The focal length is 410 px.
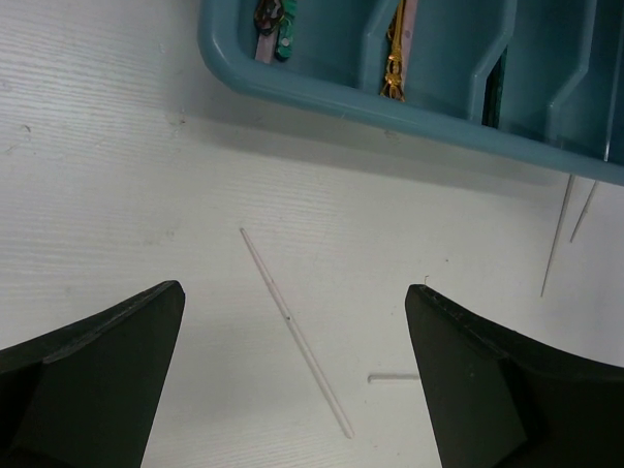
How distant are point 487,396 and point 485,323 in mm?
21

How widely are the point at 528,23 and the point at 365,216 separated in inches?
11.56

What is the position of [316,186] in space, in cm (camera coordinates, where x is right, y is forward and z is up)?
(0.4, 35.4, 4.1)

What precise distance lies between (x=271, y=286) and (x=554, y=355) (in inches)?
10.74

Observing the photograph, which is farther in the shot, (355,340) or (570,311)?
(570,311)

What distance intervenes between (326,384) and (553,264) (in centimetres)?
36.5

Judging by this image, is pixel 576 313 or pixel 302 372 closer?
pixel 302 372

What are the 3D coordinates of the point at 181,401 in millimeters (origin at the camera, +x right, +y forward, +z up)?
(-102, 309, -130)

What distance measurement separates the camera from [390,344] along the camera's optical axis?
1.339 feet

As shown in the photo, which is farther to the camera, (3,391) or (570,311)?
(570,311)

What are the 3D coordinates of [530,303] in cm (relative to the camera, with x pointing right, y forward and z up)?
(28.4, 51.9, -9.0)

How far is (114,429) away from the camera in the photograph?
0.097m

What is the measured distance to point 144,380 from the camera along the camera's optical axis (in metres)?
0.114

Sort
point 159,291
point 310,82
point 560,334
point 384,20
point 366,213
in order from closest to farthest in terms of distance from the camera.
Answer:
point 159,291
point 310,82
point 384,20
point 366,213
point 560,334

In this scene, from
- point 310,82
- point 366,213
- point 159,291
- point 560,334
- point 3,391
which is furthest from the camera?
point 560,334

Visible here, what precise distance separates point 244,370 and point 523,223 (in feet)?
1.252

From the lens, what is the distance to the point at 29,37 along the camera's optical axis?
248 millimetres

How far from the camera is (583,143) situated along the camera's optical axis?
0.499 meters

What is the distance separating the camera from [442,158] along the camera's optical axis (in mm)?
425

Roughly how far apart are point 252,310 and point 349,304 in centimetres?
9.7

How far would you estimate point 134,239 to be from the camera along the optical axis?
28.5 centimetres

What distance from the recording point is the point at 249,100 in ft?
1.046

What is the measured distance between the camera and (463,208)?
44.5cm
